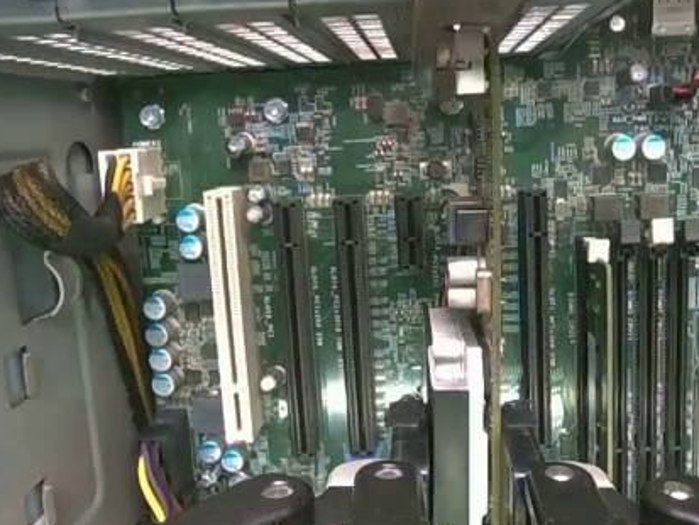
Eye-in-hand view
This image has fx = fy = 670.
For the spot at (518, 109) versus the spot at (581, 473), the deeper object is the spot at (518, 109).
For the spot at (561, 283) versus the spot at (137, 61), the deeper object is the spot at (561, 283).
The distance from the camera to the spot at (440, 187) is 22 centimeters.
